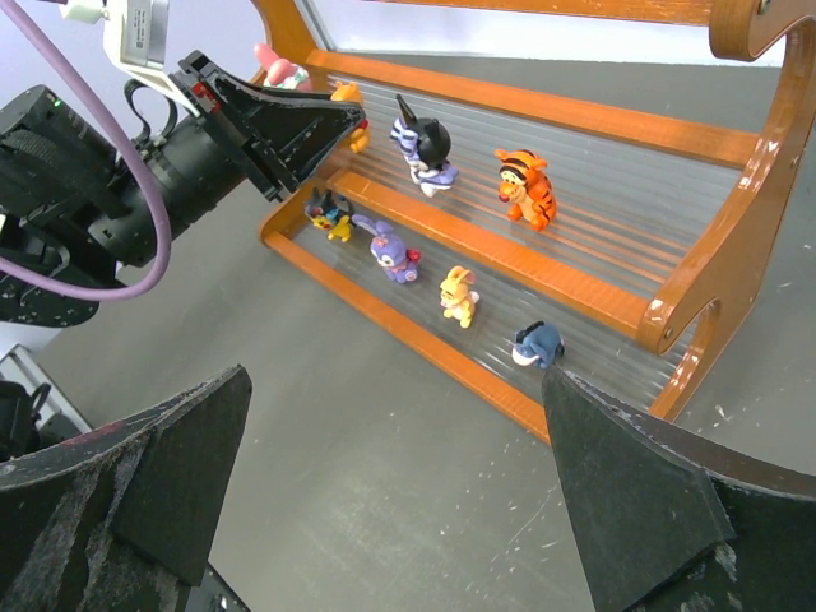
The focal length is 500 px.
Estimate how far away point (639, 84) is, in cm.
57.4
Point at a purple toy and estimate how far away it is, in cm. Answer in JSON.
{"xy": [398, 260], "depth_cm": 47.8}
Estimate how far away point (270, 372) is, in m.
0.527
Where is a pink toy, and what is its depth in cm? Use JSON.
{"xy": [284, 75], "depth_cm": 43.1}
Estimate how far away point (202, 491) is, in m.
0.115
